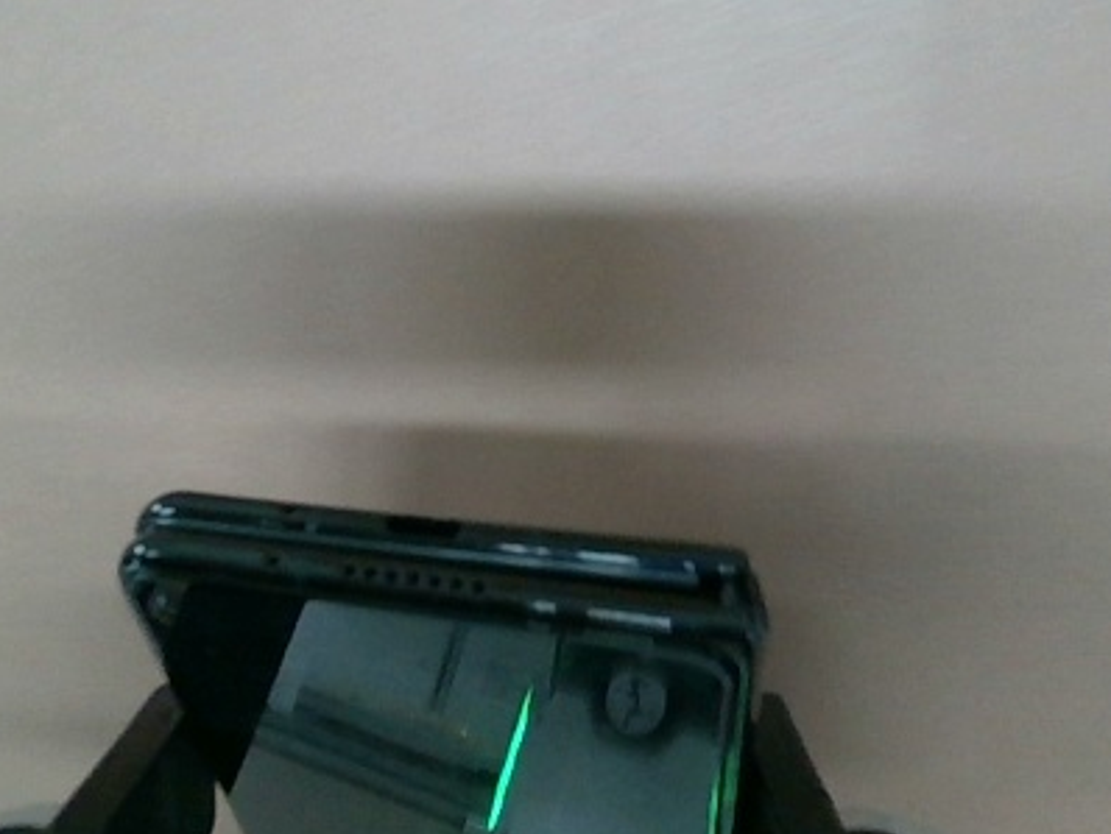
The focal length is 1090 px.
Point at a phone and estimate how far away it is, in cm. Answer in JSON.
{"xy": [467, 729], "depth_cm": 13.0}
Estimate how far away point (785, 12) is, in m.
0.177
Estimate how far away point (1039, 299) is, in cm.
18.5
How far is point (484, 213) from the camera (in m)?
0.188
